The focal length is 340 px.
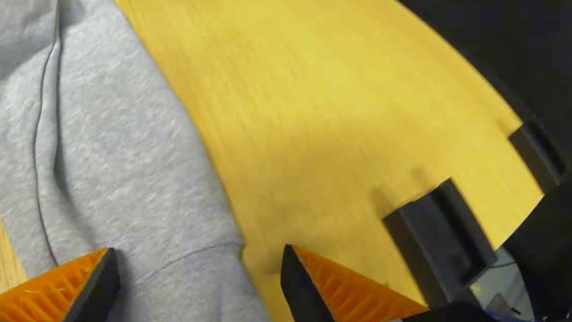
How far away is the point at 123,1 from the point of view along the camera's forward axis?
0.883ft

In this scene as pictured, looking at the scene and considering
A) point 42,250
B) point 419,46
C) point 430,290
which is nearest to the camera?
point 42,250

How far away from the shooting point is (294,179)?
7.77 inches

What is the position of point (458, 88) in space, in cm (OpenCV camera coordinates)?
(17.8, -7.2, 29.0)

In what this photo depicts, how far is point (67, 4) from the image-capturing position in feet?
0.67

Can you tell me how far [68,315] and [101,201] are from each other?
8.7cm

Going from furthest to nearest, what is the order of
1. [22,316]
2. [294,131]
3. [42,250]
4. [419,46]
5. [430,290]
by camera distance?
[419,46]
[294,131]
[430,290]
[42,250]
[22,316]

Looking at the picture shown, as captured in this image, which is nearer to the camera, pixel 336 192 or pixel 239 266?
pixel 239 266

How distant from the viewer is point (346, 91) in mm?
249

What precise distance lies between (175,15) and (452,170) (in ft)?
0.93

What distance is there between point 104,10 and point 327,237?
0.27m

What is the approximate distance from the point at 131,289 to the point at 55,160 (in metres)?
0.10

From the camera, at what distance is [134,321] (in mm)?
125

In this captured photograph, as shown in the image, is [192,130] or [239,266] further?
[192,130]

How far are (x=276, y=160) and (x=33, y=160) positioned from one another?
14.6cm

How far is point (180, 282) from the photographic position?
13.9 centimetres

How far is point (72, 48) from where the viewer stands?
194 mm

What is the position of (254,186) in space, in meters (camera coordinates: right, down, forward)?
(-0.018, 0.017, 0.189)

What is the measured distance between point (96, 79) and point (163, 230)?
0.416 ft

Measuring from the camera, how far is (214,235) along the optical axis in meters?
0.15

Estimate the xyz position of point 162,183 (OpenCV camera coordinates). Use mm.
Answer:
(-65, 14, 165)

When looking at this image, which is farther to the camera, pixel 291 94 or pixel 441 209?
pixel 291 94

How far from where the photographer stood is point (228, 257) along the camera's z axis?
0.15 meters
